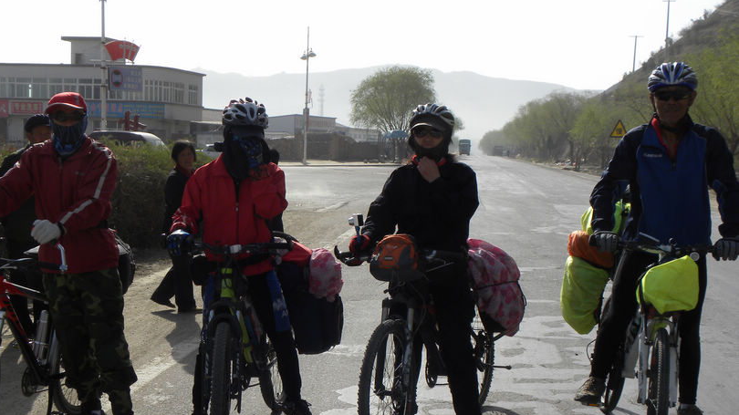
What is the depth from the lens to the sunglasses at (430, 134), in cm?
458.0
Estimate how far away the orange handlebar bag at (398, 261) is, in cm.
441.0
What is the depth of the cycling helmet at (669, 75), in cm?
442.0
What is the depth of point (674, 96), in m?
4.346
